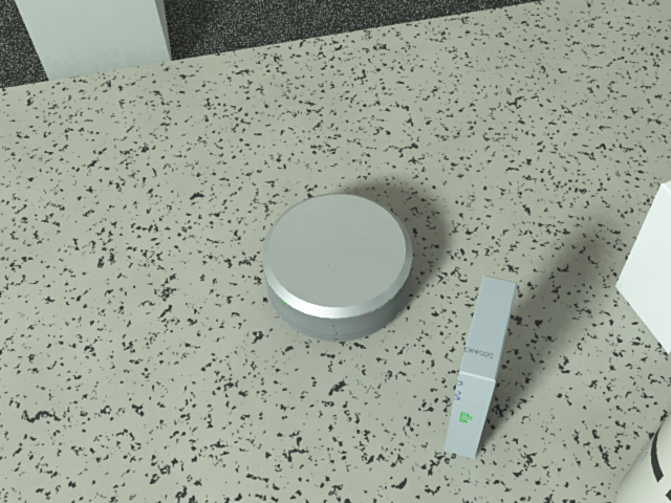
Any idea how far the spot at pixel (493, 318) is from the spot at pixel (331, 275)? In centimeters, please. About 11 cm.
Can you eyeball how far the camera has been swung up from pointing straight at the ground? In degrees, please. About 34 degrees.
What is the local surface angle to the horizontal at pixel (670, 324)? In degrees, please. About 90 degrees.
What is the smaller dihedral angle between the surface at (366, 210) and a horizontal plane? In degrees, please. About 0 degrees.
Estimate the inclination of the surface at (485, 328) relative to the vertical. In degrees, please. About 90 degrees.
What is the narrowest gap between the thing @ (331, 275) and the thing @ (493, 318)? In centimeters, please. About 5 cm.
